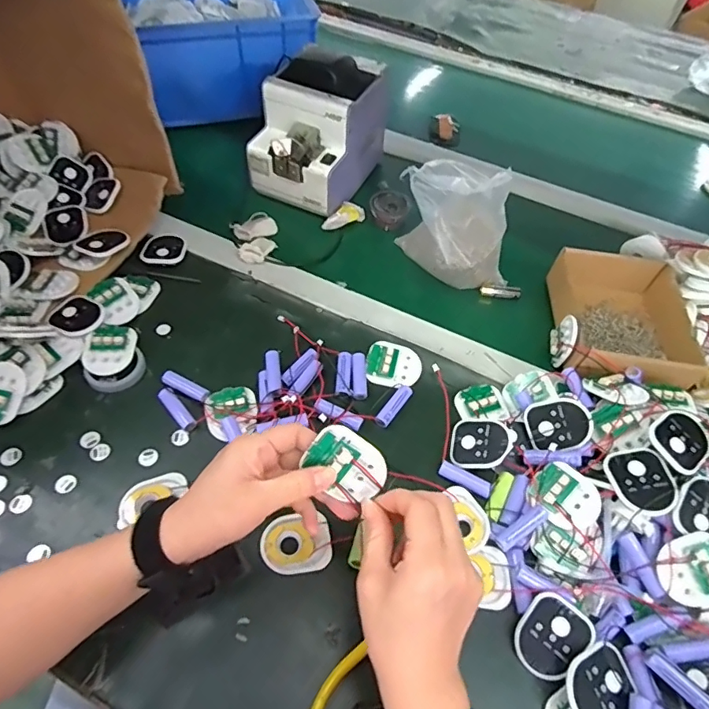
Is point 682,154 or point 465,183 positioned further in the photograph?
point 682,154

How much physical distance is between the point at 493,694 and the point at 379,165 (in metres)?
0.68

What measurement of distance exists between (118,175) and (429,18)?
31.34 inches

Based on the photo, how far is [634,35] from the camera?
3.631ft

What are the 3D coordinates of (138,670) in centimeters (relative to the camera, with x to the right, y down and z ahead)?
(-15.7, 23.0, 36.8)

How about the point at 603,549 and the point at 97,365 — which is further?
the point at 97,365

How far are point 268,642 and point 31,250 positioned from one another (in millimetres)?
491

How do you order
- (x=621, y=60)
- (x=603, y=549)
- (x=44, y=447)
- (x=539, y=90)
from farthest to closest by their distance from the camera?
(x=621, y=60) > (x=539, y=90) > (x=44, y=447) > (x=603, y=549)

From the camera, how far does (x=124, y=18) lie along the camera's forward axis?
483mm

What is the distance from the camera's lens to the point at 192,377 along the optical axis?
522 millimetres

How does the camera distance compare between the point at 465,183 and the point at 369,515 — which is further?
the point at 465,183

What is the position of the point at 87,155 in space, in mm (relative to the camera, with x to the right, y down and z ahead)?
(-360, -268, 680)

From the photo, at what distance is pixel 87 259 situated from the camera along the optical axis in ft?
1.93

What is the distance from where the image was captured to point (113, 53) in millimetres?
503

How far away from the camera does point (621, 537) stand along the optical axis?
1.385 ft

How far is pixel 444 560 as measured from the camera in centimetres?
29.9

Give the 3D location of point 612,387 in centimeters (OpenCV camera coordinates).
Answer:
(25.0, 3.2, 49.0)

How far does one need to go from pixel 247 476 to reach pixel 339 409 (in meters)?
0.17

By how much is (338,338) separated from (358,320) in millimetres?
35

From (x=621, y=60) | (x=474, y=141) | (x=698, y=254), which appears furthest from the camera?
(x=621, y=60)

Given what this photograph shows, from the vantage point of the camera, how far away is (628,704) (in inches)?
14.32

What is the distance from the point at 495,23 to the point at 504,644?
1.17 meters

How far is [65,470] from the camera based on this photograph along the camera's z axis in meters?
0.46
